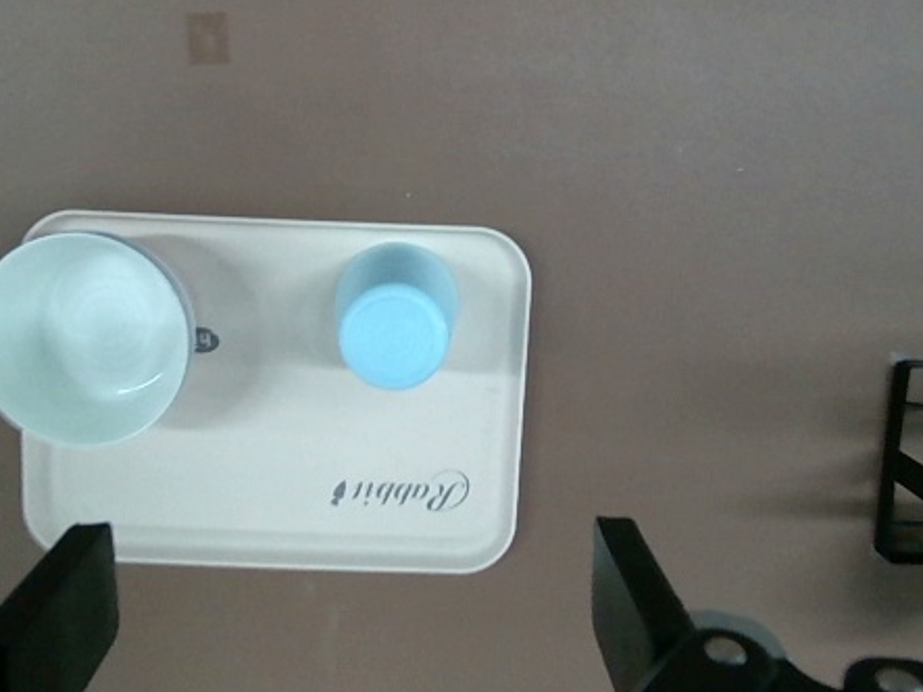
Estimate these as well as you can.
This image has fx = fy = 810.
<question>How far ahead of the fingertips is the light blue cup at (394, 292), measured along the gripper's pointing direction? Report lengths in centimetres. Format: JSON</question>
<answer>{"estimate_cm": 24.4}</answer>
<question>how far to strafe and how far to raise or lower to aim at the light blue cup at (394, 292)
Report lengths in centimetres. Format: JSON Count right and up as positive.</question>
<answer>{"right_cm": 0.3, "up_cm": 0.9}</answer>
